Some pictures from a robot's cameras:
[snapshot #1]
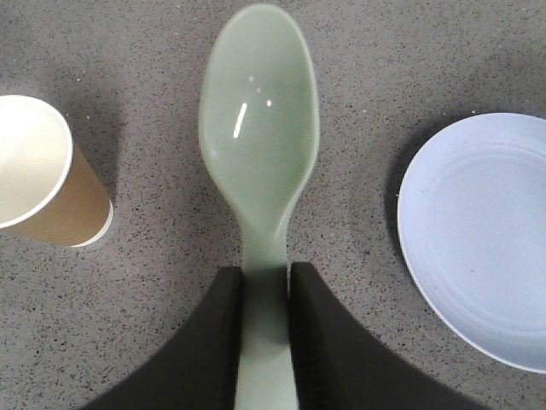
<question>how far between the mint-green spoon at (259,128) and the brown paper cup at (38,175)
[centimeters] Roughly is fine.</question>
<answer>25</answer>
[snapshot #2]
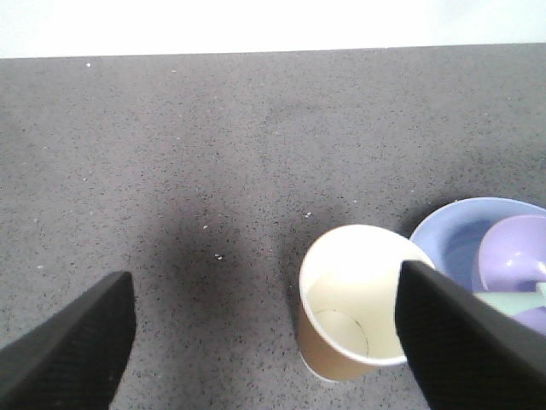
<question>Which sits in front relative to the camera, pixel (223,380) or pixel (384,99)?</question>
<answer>pixel (223,380)</answer>
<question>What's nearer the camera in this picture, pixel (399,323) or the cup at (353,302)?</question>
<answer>pixel (399,323)</answer>
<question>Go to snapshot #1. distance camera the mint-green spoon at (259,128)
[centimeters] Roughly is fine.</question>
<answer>13</answer>
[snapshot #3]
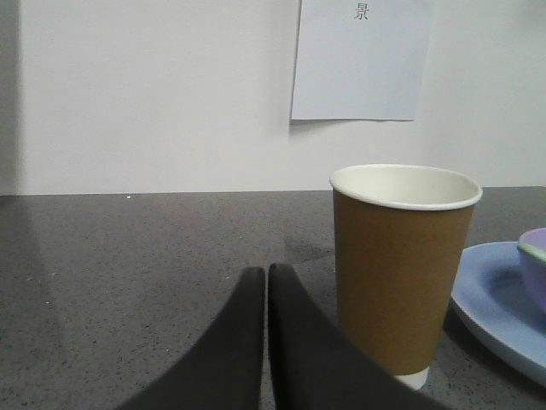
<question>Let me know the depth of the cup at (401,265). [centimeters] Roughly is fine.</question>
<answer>23</answer>
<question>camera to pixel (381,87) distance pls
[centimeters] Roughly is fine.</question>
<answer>64</answer>
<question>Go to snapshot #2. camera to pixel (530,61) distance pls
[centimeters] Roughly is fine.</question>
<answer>62</answer>
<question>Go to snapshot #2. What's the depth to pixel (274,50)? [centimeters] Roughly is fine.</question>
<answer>59</answer>
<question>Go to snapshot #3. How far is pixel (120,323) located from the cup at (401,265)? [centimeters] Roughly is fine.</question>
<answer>22</answer>
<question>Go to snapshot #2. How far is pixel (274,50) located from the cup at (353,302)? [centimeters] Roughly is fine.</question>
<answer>39</answer>
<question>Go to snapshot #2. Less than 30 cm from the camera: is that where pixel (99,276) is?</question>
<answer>no</answer>
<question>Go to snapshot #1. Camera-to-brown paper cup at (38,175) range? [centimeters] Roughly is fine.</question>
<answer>32</answer>
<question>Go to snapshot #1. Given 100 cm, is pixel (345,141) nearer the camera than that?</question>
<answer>yes</answer>
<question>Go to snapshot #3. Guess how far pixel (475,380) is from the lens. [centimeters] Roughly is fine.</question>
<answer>28</answer>
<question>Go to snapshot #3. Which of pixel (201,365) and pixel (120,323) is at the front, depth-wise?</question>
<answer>pixel (201,365)</answer>
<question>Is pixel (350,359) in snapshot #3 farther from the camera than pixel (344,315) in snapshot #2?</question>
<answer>no</answer>
